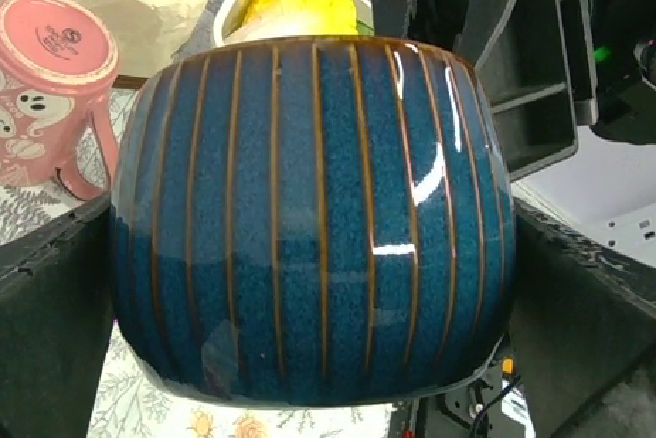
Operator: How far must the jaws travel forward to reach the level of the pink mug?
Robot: About 17.7 centimeters.
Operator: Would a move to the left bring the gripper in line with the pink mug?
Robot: Yes.
